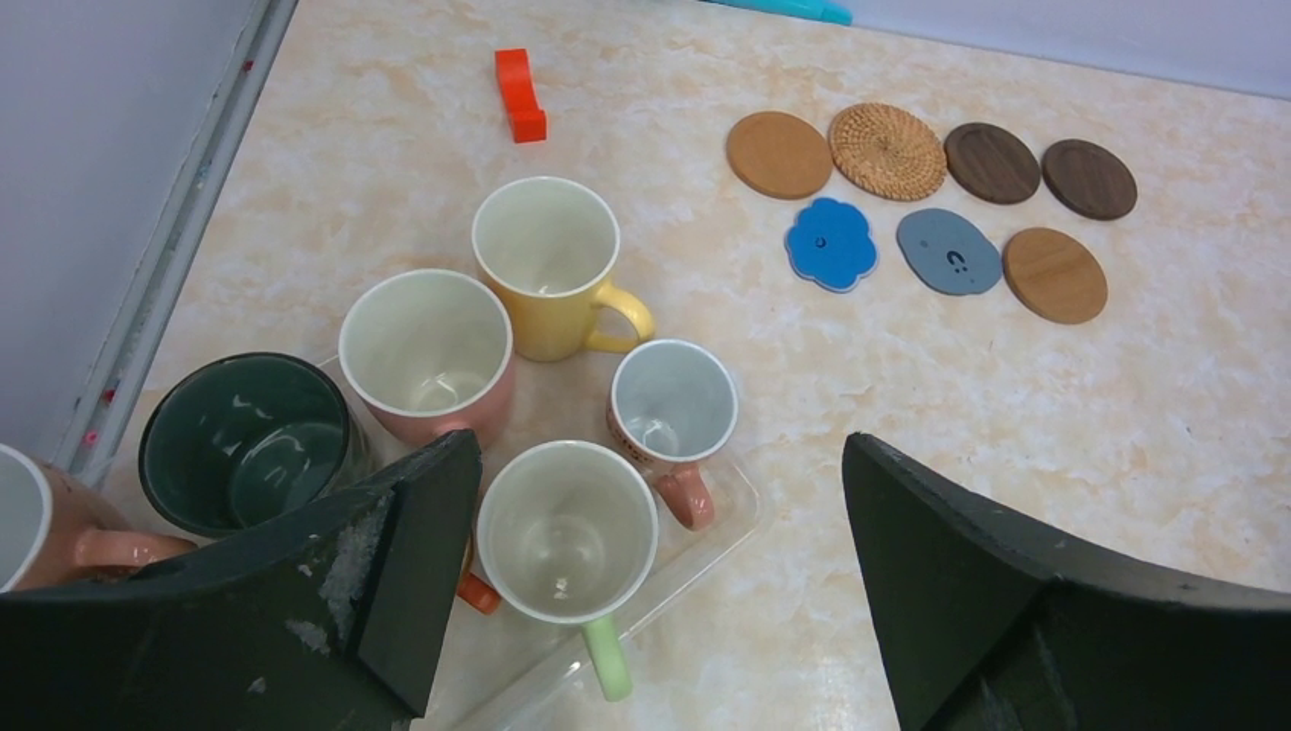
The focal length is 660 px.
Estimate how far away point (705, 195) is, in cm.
52.1
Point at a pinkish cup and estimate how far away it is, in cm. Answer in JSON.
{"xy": [675, 402], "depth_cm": 40.5}
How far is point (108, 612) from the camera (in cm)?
5.0
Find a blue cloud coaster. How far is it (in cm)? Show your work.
Position in the image: (831, 247)
Opposite edges: (795, 225), (875, 265)
Apparent size = √((875 - 795)² + (265 - 225)²) = 89 px
True size ≈ 7.0 cm
Depth = focal length × true size / apparent size = 660 × 7.0 / 89 = 51.9 cm
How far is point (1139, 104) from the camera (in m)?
0.658
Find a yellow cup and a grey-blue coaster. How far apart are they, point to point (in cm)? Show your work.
Yellow cup: at (544, 229), depth ≈ 40.5 cm
Grey-blue coaster: at (952, 255), depth ≈ 53.2 cm
Difference in the image plane ≈ 31.0 cm
Depth difference = 53.2 - 40.5 = 12.7 cm
Distance = √(difference in the image plane² + depth difference²) = √(31.0² + 12.7²) = 33.5 cm
